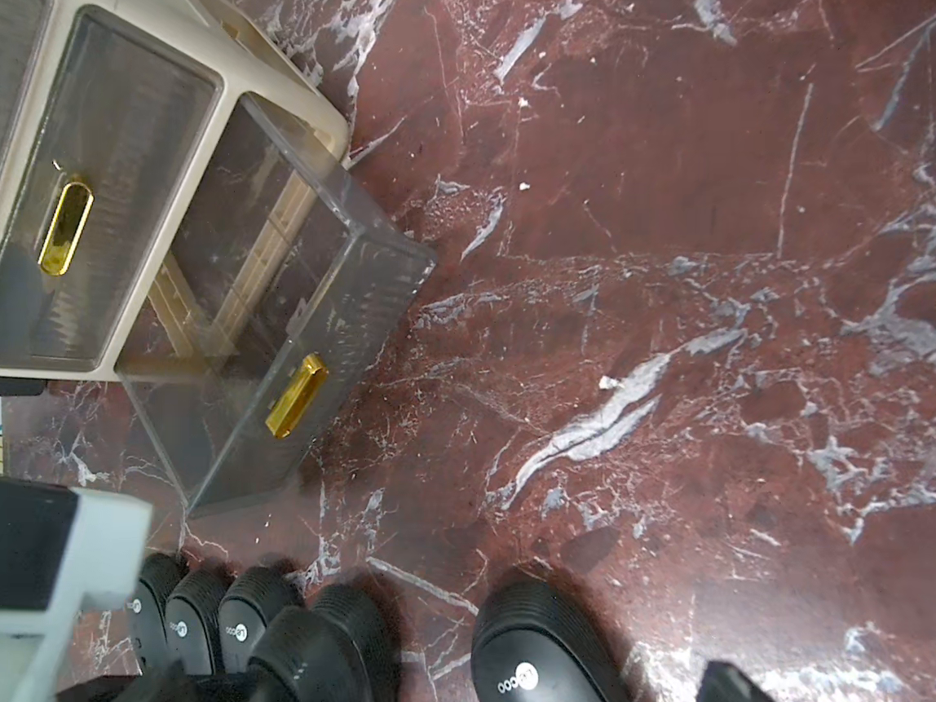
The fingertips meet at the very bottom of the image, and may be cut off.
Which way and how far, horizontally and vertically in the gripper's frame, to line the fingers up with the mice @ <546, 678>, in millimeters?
right 43, down 116
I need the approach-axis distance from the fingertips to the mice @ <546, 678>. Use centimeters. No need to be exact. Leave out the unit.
9
